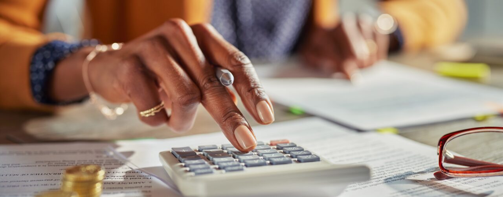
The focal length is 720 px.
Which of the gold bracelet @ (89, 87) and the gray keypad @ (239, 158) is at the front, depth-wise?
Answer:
Pretty sure it's the gray keypad.
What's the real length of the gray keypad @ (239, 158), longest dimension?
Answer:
3.3 inches or so.
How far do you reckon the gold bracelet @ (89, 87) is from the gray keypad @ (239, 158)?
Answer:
The distance is about 8.9 inches.
